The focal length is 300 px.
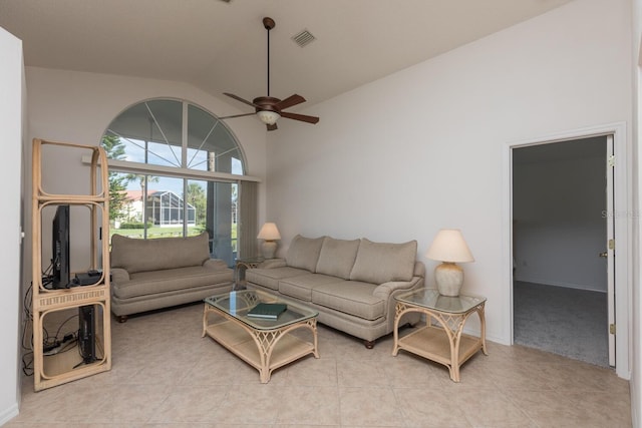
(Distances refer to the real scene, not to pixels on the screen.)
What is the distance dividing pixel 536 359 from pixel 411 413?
1509mm

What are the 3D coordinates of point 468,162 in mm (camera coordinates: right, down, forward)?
(1602, -554, 3279)

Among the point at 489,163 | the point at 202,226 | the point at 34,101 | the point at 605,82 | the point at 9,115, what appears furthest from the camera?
the point at 202,226

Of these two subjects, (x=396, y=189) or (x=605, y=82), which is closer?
(x=605, y=82)

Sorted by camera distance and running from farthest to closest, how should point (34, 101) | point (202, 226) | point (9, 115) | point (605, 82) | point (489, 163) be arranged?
point (202, 226) > point (34, 101) > point (489, 163) > point (605, 82) > point (9, 115)

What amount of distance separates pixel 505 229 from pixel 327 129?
2.96 m

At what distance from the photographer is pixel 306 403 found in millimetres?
2055

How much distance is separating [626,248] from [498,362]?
4.47ft

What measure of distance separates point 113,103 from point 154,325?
3294 millimetres

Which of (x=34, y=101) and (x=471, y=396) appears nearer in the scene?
(x=471, y=396)

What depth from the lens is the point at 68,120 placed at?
4.16m

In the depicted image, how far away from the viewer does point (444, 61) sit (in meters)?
3.48

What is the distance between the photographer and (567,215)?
551cm

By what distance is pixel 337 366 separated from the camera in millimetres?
2561

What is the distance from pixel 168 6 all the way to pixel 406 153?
9.97 ft

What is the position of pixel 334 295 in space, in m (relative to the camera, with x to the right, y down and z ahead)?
(0.14, 0.85, 3.17)

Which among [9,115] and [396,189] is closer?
[9,115]

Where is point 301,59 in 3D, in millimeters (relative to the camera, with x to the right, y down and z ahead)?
(-259, -2048, 4016)

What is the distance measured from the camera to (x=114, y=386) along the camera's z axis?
2.24 metres

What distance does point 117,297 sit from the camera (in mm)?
3586

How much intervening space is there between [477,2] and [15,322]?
4374mm

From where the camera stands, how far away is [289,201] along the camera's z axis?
18.4ft

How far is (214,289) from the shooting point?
430 cm
